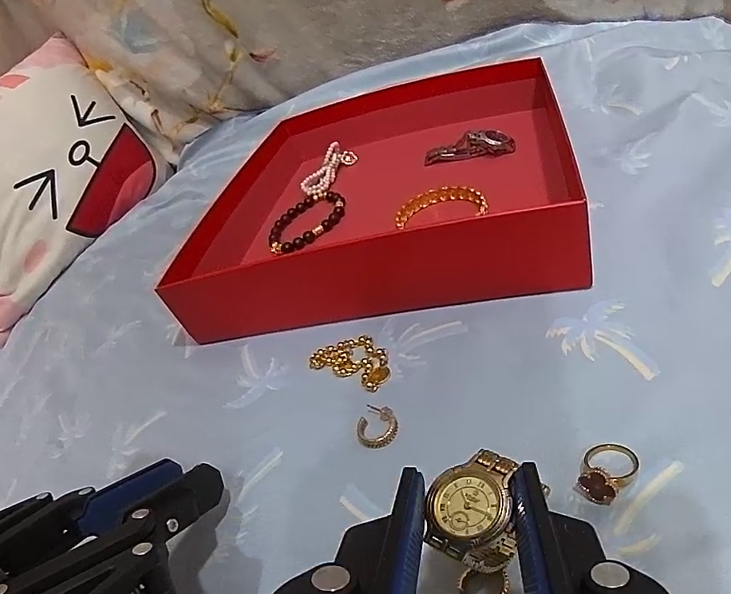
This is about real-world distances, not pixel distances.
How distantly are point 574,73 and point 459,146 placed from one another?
0.467 ft

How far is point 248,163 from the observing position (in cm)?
39.3

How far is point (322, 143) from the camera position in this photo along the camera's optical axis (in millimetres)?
454

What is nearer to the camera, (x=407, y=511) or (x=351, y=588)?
(x=351, y=588)

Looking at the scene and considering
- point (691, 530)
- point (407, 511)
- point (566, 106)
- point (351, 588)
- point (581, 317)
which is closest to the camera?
point (351, 588)

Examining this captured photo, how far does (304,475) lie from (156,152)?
0.67 m

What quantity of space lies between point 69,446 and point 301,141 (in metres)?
0.33

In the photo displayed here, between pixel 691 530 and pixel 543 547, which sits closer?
pixel 543 547

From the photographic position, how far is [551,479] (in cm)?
15.8

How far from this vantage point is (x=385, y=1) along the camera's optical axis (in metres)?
0.49

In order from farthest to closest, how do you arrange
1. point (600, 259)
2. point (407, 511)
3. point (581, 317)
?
point (600, 259), point (581, 317), point (407, 511)

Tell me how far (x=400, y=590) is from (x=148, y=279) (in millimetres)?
411

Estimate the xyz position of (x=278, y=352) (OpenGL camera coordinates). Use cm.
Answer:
(-4.8, -2.9, -26.9)

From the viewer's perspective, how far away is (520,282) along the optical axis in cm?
22.6

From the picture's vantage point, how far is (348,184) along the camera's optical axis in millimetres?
395

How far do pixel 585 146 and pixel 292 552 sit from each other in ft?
1.03

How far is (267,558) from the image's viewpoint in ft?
0.58

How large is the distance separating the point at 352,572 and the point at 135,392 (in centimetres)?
27.3

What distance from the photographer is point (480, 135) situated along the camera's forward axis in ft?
1.14

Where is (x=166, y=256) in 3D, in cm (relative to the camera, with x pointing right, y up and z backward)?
(-19.1, 4.2, -44.5)

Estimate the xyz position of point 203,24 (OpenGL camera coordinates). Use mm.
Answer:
(-223, 350, -545)

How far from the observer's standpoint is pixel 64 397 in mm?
337

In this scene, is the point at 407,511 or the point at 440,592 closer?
the point at 407,511
